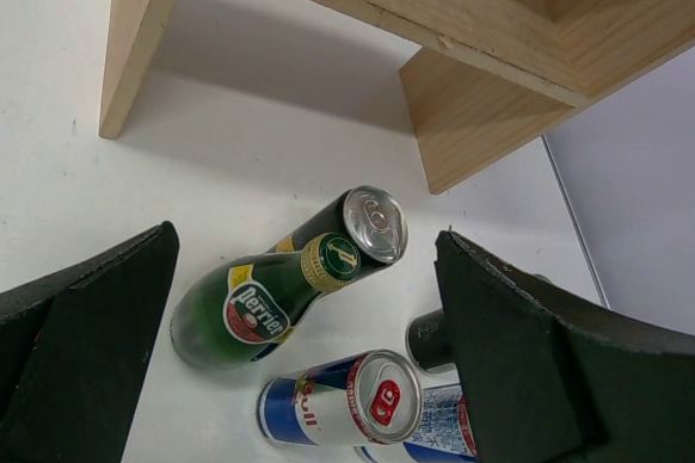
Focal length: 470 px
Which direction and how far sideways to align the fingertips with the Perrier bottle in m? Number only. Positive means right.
-0.041
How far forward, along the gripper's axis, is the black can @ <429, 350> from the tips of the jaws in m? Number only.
0.078
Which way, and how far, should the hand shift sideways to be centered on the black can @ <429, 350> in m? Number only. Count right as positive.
0.105
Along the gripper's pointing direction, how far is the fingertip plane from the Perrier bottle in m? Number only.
0.033
